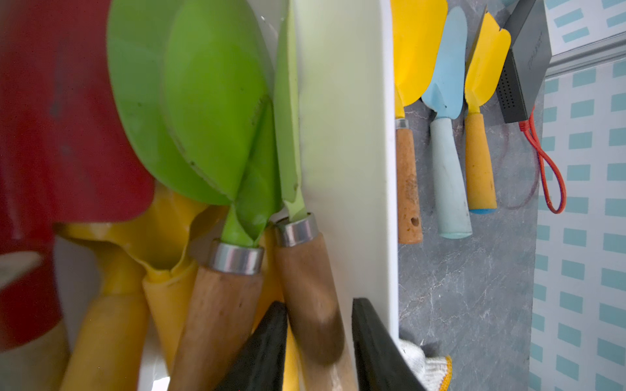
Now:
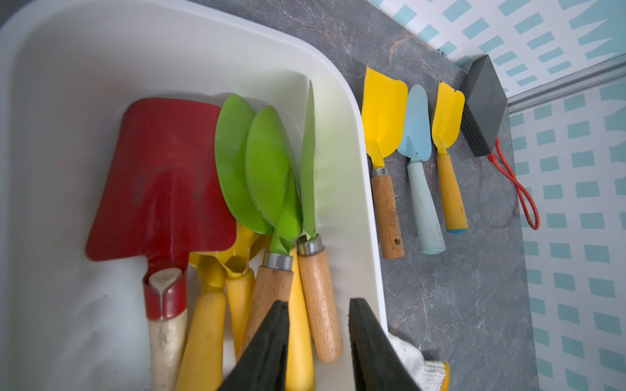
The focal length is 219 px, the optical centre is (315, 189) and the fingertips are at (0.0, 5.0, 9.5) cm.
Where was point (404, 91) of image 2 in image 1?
[442, 11]
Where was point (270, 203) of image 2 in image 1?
[218, 154]
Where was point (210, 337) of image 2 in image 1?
[103, 379]
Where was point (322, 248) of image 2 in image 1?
[318, 234]
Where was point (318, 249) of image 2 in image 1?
[311, 236]
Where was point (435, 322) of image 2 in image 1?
[440, 314]
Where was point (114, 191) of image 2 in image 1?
out of view
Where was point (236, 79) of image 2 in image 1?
out of view
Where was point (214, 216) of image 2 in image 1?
[106, 163]
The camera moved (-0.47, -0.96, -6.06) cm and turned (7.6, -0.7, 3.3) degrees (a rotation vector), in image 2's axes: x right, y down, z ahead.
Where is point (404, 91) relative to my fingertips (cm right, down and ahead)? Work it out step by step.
Match in image 1: (442, 11)
Lens distortion: small
With the camera's turn undone = (442, 11) rotated by (-7.6, 0.7, -3.3) degrees = (425, 48)
Disparity in y = 48 - 91 = -43 px
Pixels from centre = 48 - 189 = -141 px
Depth = (focal length * move down - pixels from centre * move ahead) / disparity = (219 * (-0.96) - (-141) * (-6.06)) / (-43) = (-210.24 - 854.46) / (-43) = -1064.7 / (-43) = 24.8 cm
Right of the camera ~ 10.0 cm
Down from the camera ~ -10.4 cm
From the fingertips = (right, down, depth) - fingertips = (10.0, -10.4, 24.8) - (0.0, 5.0, 9.5) = (10.0, -15.4, 15.3) cm
Between the fingers? no
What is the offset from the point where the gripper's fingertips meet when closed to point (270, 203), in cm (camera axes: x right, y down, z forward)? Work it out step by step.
Match in image 1: (218, 154)
Lens distortion: small
With the camera's turn undone = (218, 154) rotated by (-7.6, 0.7, -3.3) degrees = (221, 189)
Disparity in x = 221 - 270 = -49 px
Pixels from centre = 221 - 315 = -94 px
Depth = (focal length * move right - pixels from centre * move ahead) / disparity = (219 * (-0.47) - (-94) * (-6.06)) / (-49) = (-102.93 - 569.64) / (-49) = -672.57 / (-49) = 13.7 cm
Right of the camera = (x - centre x) * depth / focal length = (270 - 315) * 13.7 / 219 = -2.8 cm
Down from the camera = (y - centre y) * depth / focal length = (203 - 189) * 13.7 / 219 = 0.9 cm
From the fingertips = (right, down, depth) - fingertips = (-2.8, 0.9, 13.7) - (0.0, 5.0, 9.5) = (-2.8, -4.1, 4.2) cm
Between the fingers? no
